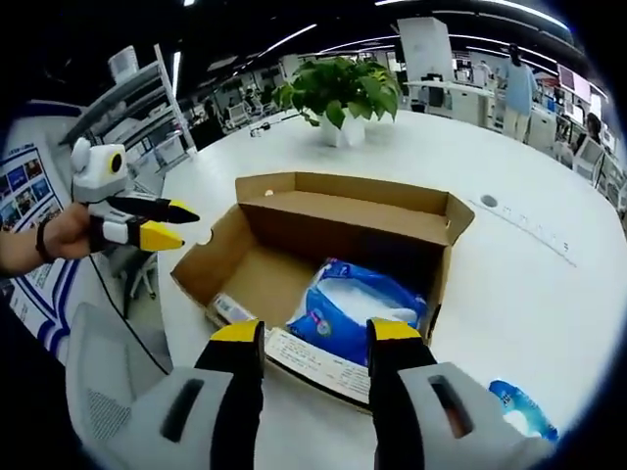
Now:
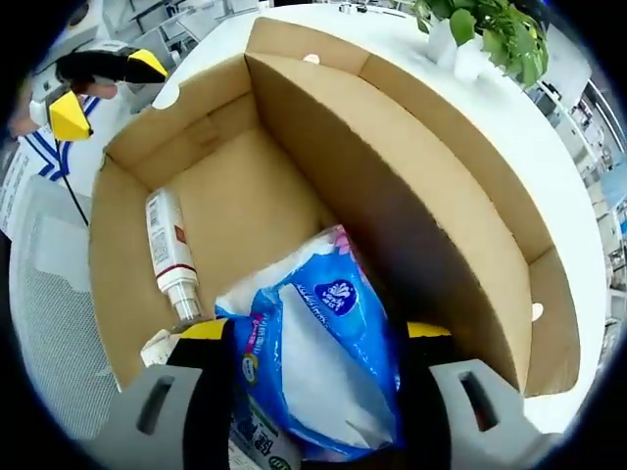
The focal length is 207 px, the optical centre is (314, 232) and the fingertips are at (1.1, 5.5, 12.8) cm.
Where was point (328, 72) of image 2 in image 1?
[281, 196]
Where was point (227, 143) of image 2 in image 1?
[245, 257]
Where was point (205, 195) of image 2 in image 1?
[248, 288]
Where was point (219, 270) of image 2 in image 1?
[278, 316]
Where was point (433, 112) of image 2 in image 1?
[342, 187]
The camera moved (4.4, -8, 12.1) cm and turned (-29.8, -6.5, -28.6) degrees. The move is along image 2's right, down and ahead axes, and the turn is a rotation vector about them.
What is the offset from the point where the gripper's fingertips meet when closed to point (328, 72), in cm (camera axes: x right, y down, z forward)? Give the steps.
Match in image 1: (281, 196)
Lens distortion: too large to triangulate
Estimated depth: about 14.1 cm
Right of the camera: about 1.3 cm
Down from the camera: about -13.9 cm
From the fingertips = (right, down, depth) - fingertips = (1.3, -13.9, 14.1) - (1.1, 5.5, 12.8) = (0.2, -19.4, 1.3) cm
Between the fingers? no
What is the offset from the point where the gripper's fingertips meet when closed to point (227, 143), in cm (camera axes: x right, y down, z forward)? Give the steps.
Match in image 1: (245, 257)
Lens distortion: too large to triangulate
Estimated depth: about 18.7 cm
Right of the camera: about -8.9 cm
Down from the camera: about -9.2 cm
From the fingertips = (right, down, depth) - fingertips = (-8.9, -9.2, 18.7) - (1.1, 5.5, 12.8) = (-10.0, -14.7, 5.9) cm
Between the fingers? no
